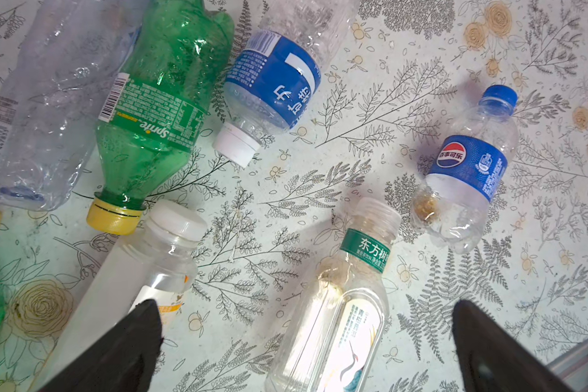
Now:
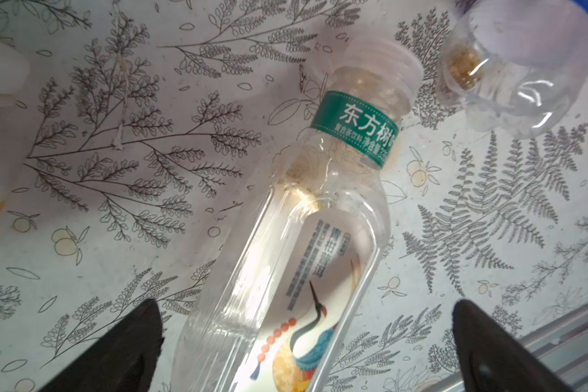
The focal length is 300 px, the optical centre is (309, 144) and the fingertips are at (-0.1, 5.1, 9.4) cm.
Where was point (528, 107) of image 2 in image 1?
[457, 239]
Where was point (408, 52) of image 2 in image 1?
[390, 207]
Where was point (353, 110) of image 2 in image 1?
[366, 242]
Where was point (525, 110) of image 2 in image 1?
[456, 240]
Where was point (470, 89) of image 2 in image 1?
[428, 226]
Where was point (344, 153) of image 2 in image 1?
[361, 266]
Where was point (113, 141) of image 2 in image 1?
[229, 258]
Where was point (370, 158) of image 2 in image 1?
[375, 268]
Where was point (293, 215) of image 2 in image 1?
[330, 305]
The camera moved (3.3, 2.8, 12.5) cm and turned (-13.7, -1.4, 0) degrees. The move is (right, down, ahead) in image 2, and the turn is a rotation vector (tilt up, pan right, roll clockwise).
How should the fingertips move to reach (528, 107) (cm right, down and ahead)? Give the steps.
In image 1: (457, 239)
Lens distortion: small
With the camera's turn undone = (457, 239) rotated by (13.7, 1.4, 0) degrees = (459, 165)
Parallax in x = 459 - 528 = -69 px
Pixels from centre = 459 - 309 = 150 px
Depth = (focal length * move right - pixels from centre * move ahead) / parallax = (300 * 3.3 - 150 * 12.5) / (-69) = (990 - 1875) / (-69) = -885 / (-69) = 12.8 cm
Right of the camera = (x - centre x) * depth / focal length = (528 - 309) * 12.8 / 300 = 9.3 cm
Down from the camera = (y - centre y) * depth / focal length = (107 - 144) * 12.8 / 300 = -1.6 cm
From the fingertips = (right, down, depth) - fingertips = (9.3, -1.6, 12.8) - (-0.1, 5.1, 9.4) = (9.4, -6.7, 3.4) cm
Between the fingers? no
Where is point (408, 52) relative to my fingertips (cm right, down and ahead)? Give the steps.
In image 1: (390, 207)
Lens distortion: small, but non-square pixels can throw off triangulation
Depth by eye: about 13.2 cm
Right of the camera: about 4.3 cm
Down from the camera: about -3.8 cm
From the fingertips = (right, down, depth) - fingertips = (4.3, -3.8, 13.2) - (-0.1, 5.1, 9.4) = (4.4, -8.9, 3.8) cm
Between the fingers? no
